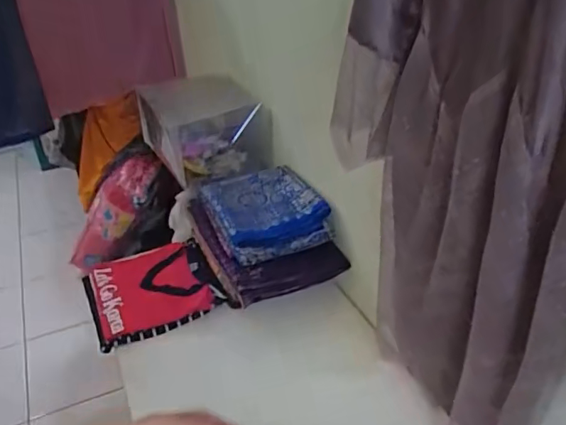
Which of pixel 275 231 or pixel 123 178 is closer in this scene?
pixel 275 231

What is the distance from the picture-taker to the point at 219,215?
3.661ft

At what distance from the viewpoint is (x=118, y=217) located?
2.330 meters

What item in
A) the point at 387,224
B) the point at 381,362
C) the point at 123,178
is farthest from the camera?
the point at 123,178

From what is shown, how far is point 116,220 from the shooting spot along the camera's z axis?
233.3 centimetres

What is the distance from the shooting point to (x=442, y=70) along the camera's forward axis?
62.2 centimetres

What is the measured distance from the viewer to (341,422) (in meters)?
0.907

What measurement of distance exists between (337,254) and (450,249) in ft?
1.300

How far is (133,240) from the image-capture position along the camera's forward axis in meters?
2.363

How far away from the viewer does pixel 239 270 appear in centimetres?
106.0

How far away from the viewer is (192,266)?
4.071 feet

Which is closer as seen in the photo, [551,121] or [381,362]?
[551,121]

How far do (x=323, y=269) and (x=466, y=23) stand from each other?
615 mm

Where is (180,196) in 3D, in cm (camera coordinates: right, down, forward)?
(-29.4, -4.6, 146.3)

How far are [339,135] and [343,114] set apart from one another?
0.055 m

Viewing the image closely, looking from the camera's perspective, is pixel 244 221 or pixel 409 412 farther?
pixel 244 221

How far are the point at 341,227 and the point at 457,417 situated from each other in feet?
1.412

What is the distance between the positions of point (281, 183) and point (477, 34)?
0.698m

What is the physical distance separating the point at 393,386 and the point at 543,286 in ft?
1.452

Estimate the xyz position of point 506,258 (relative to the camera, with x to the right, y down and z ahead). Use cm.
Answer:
(25.8, 5.3, 59.9)

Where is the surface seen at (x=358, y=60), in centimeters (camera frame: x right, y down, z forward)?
(10.1, -20.2, 68.5)

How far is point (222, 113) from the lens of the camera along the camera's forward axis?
1.286m

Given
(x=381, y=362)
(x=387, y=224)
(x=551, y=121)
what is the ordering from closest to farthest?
(x=551, y=121)
(x=387, y=224)
(x=381, y=362)
